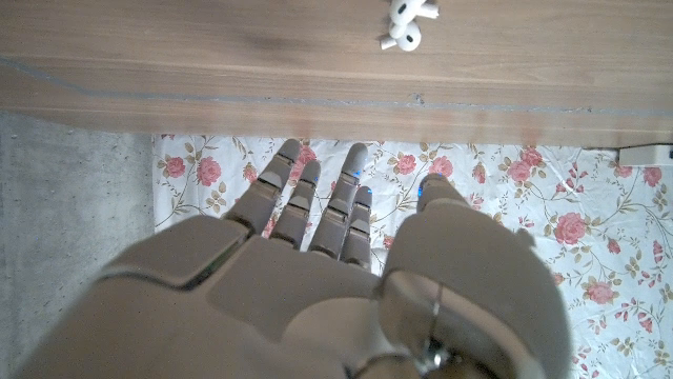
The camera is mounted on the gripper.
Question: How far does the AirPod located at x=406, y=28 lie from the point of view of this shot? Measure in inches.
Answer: 6.2 in

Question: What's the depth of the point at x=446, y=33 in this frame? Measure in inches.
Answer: 6.7 in

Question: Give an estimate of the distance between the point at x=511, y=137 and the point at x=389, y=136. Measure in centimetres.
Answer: 26.9 cm

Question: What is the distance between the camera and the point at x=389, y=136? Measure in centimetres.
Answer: 52.9 cm

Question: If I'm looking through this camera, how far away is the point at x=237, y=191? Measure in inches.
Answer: 23.4 in

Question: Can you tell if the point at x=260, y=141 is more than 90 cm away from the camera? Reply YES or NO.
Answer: NO

